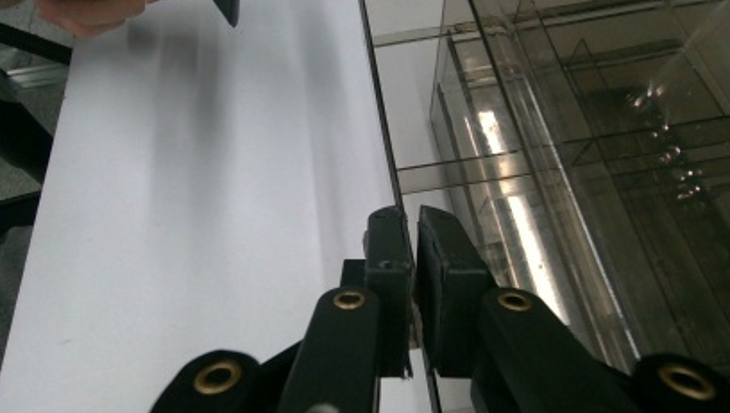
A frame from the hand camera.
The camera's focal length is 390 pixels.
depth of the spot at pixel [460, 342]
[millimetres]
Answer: 76 mm.
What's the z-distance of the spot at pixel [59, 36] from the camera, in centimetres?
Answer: 132.6 cm.
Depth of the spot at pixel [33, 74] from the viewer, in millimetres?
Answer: 1143 mm.
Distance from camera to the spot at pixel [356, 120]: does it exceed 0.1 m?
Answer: Yes.
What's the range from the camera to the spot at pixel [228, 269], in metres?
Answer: 0.213 m.
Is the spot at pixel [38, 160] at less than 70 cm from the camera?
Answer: Yes.
